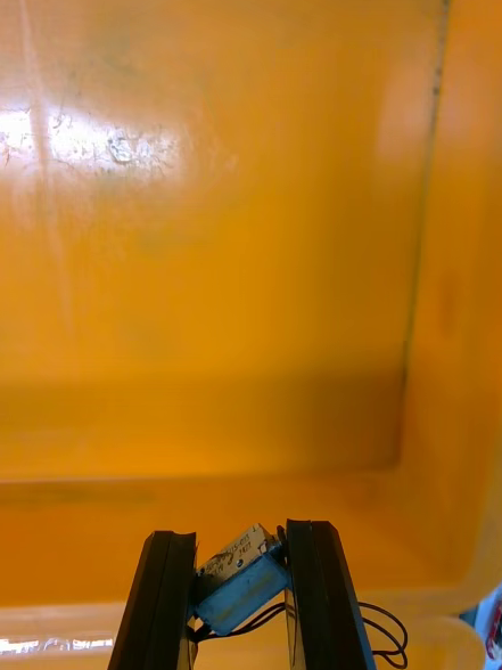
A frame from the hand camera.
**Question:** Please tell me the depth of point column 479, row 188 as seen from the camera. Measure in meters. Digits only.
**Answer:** 0.150

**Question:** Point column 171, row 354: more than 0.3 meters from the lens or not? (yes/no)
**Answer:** no

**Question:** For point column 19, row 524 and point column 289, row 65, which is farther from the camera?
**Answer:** point column 19, row 524

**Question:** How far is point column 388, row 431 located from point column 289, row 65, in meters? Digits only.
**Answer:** 0.167

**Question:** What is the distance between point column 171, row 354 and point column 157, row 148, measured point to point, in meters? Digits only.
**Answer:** 0.086

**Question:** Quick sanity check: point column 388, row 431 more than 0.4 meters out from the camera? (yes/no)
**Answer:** no

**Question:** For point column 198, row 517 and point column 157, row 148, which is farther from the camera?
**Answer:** point column 198, row 517

